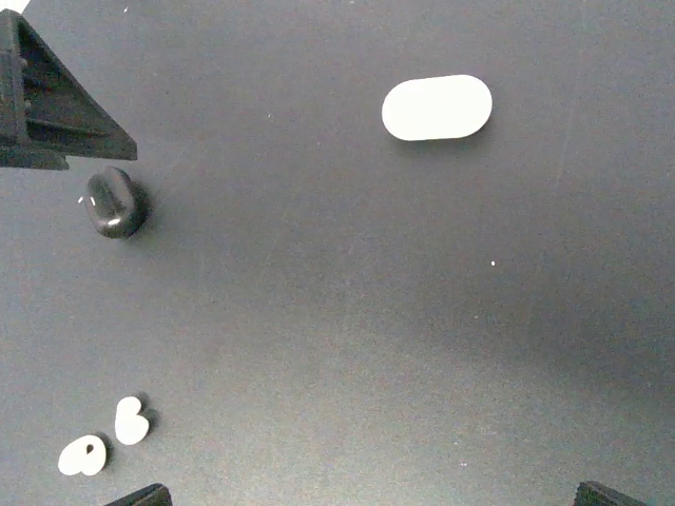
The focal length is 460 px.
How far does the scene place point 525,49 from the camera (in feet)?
0.943

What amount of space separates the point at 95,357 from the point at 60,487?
8.2 centimetres

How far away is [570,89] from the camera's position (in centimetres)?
26.5

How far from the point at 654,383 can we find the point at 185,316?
0.888 ft

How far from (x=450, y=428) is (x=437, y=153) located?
161 mm

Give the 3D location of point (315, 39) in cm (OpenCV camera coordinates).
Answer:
(-1.7, -16.9, 36.2)

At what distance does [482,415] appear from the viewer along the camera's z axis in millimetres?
220

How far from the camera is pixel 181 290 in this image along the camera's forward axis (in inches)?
12.59

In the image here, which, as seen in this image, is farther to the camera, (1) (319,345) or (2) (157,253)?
(2) (157,253)

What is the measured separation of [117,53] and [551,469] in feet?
1.655

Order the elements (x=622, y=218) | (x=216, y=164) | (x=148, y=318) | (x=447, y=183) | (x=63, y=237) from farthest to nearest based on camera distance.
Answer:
1. (x=63, y=237)
2. (x=216, y=164)
3. (x=148, y=318)
4. (x=447, y=183)
5. (x=622, y=218)

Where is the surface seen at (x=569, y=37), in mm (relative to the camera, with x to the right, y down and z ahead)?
(146, -136, 279)

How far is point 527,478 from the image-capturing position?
0.667 feet

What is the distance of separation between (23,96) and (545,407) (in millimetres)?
309

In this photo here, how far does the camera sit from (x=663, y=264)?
214 mm

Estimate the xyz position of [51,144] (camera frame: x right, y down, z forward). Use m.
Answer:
(-0.161, -0.061, 0.264)

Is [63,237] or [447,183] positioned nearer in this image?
[447,183]

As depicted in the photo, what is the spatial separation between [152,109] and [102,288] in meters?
0.163

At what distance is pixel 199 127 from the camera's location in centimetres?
37.5

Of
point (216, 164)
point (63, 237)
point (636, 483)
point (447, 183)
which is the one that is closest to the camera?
point (636, 483)

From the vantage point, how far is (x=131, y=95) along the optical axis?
0.426m

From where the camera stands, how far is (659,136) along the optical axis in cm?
23.6

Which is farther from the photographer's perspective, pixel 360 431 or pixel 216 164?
pixel 216 164
